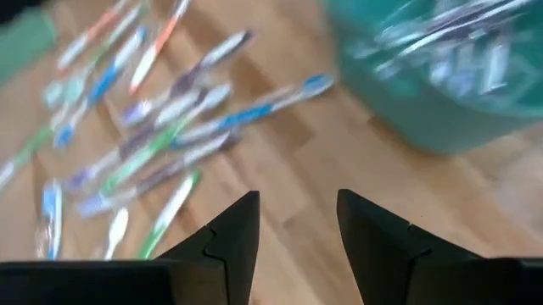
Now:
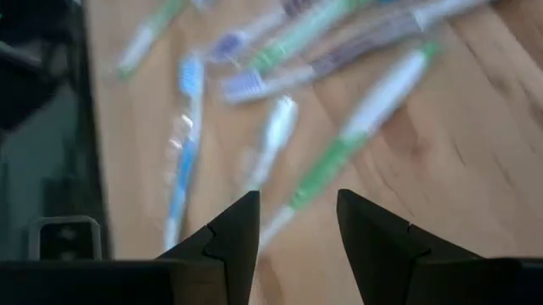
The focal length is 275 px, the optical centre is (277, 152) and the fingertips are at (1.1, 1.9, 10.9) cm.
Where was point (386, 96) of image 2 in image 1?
[176, 201]
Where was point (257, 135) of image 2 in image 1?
[104, 237]
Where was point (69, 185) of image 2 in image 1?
out of view
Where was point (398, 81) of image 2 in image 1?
[182, 191]
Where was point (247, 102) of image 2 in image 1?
[95, 216]
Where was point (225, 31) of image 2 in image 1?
[78, 167]
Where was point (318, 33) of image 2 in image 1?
[140, 166]
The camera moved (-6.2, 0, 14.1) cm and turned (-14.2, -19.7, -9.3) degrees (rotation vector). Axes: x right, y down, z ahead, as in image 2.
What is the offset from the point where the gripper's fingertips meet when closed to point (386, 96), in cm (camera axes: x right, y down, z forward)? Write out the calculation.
Match in image 1: (176, 201)
Lens distortion: small
With the camera's turn undone = (176, 201) rotated by (14.2, 19.7, 9.3) degrees = (275, 123)
Disparity in x = 275 - 386 = -111 px
Pixels from centre = 275 - 277 = -2 px
Depth = (focal length * move right - pixels from centre * move ahead) / disparity = (275 * (-6.2) - (-2) * 14.1) / (-111) = (-1705 - (-28.2)) / (-111) = -1676.8 / (-111) = 15.1 cm
Right of the camera = (x - centre x) * depth / focal length = (386 - 277) * 15.1 / 275 = 6.0 cm
Down from the camera = (y - centre y) * depth / focal length = (96 - 152) * 15.1 / 275 = -3.1 cm
From the fingertips = (right, down, depth) - fingertips = (6.0, -3.1, 15.1) - (1.1, 1.9, 10.9) = (4.9, -5.0, 4.2) cm
Between the fingers? no
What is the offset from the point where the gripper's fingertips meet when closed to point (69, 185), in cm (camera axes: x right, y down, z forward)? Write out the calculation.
Match in image 1: out of view, so can't triangulate
Depth ~ 25.3 cm
Right of the camera ~ -19.4 cm
Down from the camera ~ 3.2 cm
From the fingertips = (right, down, depth) - fingertips = (-19.4, 3.2, 25.3) - (1.1, 1.9, 10.9) = (-20.5, 1.3, 14.4) cm
Between the fingers? no
